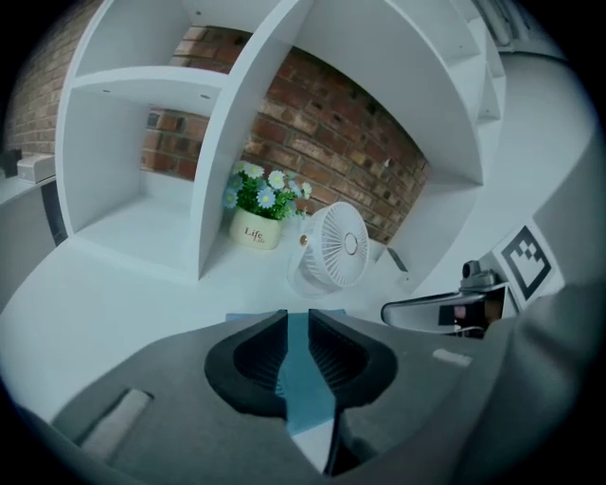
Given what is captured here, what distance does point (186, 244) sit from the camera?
0.730ft

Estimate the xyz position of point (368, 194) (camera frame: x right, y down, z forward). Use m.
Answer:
(0.278, -0.183, 0.531)

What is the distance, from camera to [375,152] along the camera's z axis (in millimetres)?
440

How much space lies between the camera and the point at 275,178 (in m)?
0.263

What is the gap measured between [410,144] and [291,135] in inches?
19.79

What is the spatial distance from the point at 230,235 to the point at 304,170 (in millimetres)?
296

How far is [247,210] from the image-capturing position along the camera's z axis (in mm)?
292

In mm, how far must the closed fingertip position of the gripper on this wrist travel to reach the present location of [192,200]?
157

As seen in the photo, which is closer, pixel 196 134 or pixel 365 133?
pixel 196 134

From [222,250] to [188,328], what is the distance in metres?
0.157

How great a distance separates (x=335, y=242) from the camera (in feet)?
0.708

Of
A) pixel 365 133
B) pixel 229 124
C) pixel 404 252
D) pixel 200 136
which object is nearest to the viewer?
pixel 229 124

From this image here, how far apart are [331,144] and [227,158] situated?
357mm

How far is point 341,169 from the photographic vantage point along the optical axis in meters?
0.450

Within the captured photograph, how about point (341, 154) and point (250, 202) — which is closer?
point (250, 202)

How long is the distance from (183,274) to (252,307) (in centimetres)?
11.7

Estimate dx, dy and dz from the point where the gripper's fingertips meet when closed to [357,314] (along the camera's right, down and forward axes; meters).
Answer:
(0.121, 0.114, 0.177)

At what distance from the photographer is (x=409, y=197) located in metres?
0.590

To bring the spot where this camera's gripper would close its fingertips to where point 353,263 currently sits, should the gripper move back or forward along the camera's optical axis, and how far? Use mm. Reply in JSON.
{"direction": "forward", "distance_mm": 128}

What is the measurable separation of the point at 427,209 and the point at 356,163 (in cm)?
36.5

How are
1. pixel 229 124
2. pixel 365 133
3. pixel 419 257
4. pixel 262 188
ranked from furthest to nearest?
pixel 419 257 → pixel 365 133 → pixel 262 188 → pixel 229 124

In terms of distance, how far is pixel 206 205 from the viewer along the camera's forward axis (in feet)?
0.484

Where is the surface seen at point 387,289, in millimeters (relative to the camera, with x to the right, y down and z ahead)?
(303, 172, 434)

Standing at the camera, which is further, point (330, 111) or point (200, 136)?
point (330, 111)

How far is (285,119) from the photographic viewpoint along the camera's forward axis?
1.091 feet

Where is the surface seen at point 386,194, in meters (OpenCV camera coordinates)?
(0.378, -0.197, 0.551)

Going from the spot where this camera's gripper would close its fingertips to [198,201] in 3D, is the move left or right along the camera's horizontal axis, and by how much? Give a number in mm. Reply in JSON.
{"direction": "left", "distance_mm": 117}
